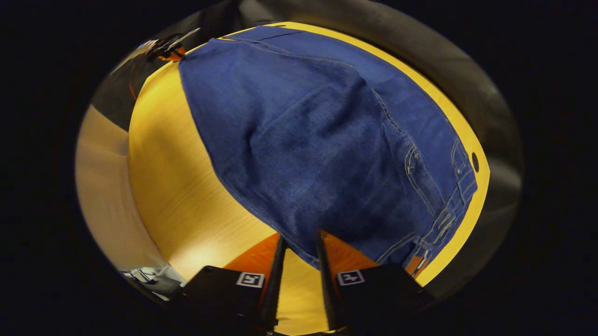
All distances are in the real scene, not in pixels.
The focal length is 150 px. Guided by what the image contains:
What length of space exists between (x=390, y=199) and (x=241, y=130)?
7.33 inches

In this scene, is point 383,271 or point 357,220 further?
point 357,220

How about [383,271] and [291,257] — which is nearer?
[383,271]

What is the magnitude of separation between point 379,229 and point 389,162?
0.09 m

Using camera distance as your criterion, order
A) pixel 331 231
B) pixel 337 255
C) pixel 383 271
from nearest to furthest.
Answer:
pixel 383 271 → pixel 337 255 → pixel 331 231

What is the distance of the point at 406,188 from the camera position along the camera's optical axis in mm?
144

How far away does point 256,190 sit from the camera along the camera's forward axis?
0.473ft

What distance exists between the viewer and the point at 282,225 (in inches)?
5.34

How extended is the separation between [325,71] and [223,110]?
0.15m

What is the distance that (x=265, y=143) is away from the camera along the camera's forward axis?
149 millimetres

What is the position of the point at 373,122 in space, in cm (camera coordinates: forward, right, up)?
(15.4, 8.7, 6.6)

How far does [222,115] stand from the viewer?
0.15 meters

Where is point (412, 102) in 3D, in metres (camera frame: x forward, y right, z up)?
(0.158, 0.175, 0.122)

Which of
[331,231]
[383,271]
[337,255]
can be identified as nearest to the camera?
[383,271]

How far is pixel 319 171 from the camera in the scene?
148mm

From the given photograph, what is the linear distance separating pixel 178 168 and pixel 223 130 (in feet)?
0.30

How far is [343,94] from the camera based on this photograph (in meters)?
0.15

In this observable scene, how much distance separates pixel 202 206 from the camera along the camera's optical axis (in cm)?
14.9

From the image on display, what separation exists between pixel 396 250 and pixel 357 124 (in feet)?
0.58

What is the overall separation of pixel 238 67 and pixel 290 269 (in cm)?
32.2

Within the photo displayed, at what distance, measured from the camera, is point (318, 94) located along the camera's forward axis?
0.503 feet

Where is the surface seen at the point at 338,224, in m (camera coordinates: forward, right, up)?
(0.138, 0.039, -0.060)

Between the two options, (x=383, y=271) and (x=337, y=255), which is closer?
(x=383, y=271)
